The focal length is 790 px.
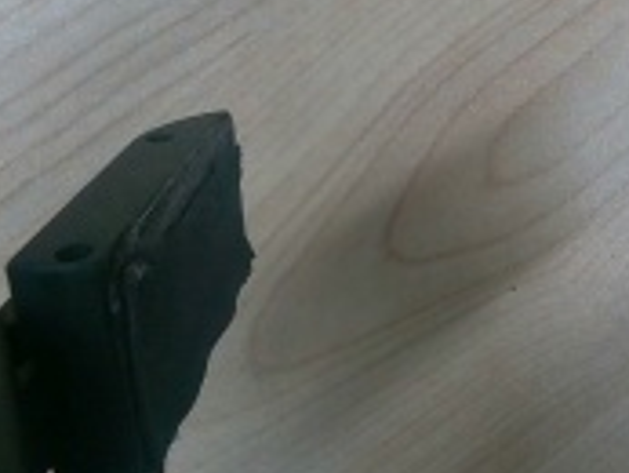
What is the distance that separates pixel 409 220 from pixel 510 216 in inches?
0.71

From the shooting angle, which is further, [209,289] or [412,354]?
[412,354]

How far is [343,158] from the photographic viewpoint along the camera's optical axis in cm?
13.8

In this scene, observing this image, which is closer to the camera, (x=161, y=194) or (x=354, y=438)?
(x=161, y=194)

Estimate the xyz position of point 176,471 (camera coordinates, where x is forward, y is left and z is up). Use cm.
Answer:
(14.5, 2.3, -4.0)

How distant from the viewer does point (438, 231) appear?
13.8 cm

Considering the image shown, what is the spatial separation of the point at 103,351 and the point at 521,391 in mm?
86

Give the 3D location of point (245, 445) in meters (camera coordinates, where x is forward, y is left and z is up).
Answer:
(0.144, 0.011, -0.036)

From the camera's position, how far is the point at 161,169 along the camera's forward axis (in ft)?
0.30

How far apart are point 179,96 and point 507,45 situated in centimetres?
5.7

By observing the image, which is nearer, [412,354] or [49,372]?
[49,372]

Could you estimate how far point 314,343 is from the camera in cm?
14.1

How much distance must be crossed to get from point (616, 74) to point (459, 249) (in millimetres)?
42

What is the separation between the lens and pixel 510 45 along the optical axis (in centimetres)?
13.4

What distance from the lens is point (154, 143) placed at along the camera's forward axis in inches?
3.85

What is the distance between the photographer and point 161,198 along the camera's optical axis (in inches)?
3.34

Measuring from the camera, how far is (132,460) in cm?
8.1

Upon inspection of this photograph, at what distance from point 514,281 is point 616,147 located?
3.0cm

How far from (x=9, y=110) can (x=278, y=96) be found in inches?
1.74

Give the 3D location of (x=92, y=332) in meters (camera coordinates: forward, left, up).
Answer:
(0.077, 0.019, -0.008)

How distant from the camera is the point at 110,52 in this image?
0.14 m
